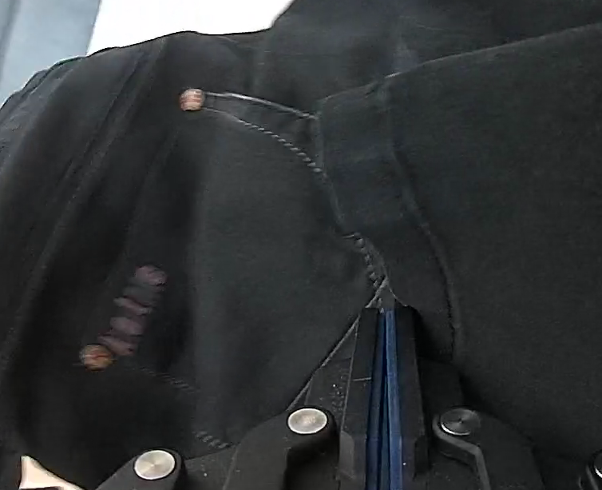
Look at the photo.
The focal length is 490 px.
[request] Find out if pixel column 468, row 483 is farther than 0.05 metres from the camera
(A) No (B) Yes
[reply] B
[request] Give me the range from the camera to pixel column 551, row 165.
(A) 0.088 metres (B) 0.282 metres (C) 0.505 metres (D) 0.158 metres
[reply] A
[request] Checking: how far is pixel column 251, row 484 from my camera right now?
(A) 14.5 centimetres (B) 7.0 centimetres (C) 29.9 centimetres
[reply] B
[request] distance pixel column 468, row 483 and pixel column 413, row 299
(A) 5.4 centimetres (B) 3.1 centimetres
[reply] A
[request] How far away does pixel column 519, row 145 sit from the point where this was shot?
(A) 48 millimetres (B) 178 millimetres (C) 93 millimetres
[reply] C
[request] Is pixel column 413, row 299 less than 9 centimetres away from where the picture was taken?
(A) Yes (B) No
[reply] B
